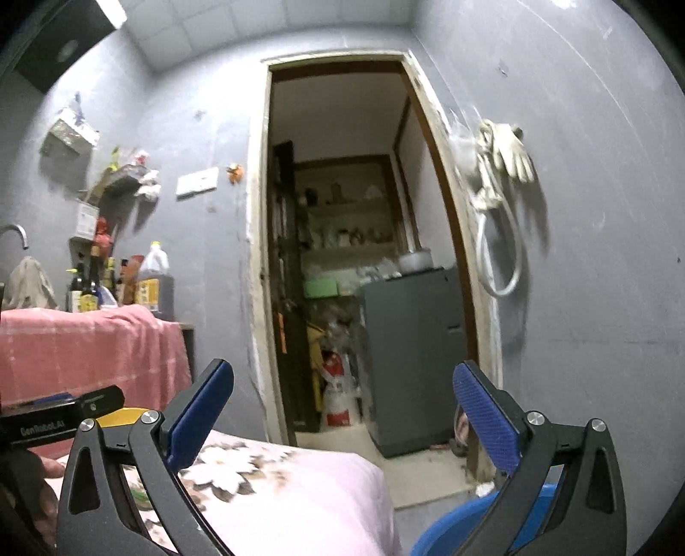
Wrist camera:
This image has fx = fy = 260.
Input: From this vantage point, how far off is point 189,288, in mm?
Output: 750
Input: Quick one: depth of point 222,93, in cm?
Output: 87.3
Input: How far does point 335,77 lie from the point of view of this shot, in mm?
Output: 1190
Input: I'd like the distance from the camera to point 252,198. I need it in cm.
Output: 79.8
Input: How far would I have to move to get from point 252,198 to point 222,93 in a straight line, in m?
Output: 0.637
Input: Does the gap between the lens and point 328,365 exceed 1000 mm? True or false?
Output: True.
